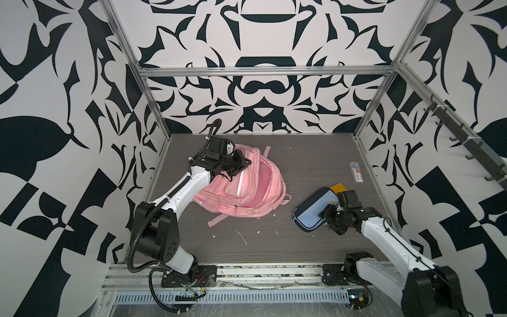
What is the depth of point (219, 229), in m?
0.87
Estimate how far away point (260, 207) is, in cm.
86.0
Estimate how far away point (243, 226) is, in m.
0.88
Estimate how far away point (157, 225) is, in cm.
43.8
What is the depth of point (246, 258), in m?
0.80
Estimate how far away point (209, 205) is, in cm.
89.4
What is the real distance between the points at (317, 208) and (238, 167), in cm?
42.0
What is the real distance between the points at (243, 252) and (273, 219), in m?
0.19
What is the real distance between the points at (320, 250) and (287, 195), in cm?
26.7
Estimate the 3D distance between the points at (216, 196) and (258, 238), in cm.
25.3
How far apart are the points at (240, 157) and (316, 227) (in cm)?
44.3
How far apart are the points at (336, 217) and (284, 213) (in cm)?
24.8
